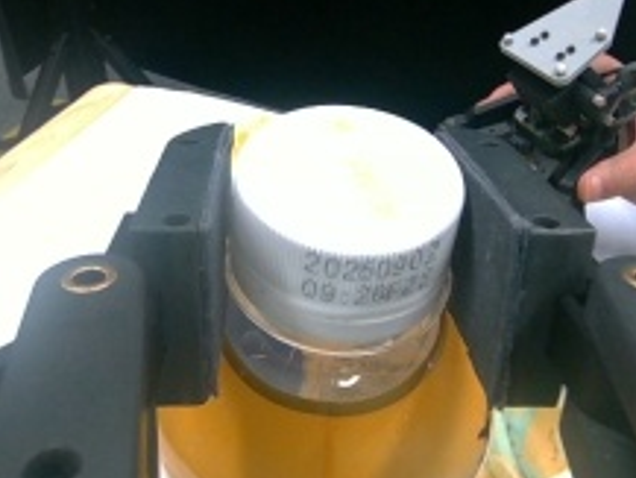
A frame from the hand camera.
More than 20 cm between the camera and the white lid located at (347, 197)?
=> No
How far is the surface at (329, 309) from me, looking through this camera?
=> Roughly 8.5 cm
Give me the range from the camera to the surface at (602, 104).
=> Roughly 35.2 cm
